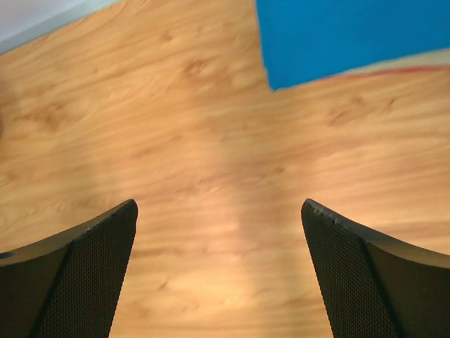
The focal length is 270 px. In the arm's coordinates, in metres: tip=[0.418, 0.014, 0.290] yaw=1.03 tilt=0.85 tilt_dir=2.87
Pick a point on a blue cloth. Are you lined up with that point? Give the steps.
Blue cloth: pixel (313, 39)
Where the gripper would land if it went straight down: (273, 171)
Offset right in the image ≈ 0.054 m
Offset up in the image ≈ 0.177 m
Image right, in the arm's axes = (cos(yaw), sin(yaw)) = (cos(1.03), sin(1.03)) = (0.515, 0.857)
Image up, in the arm's axes = (-sin(yaw), cos(yaw)) = (-0.857, 0.515)
Move = offset right × image right + offset up × image up = 0.054 × (0.515, 0.857) + 0.177 × (-0.857, 0.515) = (-0.124, 0.137) m
Target = tip + move = (0.418, 0.014) + (-0.124, 0.137) = (0.294, 0.151) m
Length of the move = √((-0.124)² + 0.137²) = 0.185 m
Lined up (within 0.02 m)? 0.185 ≥ 0.02, so no
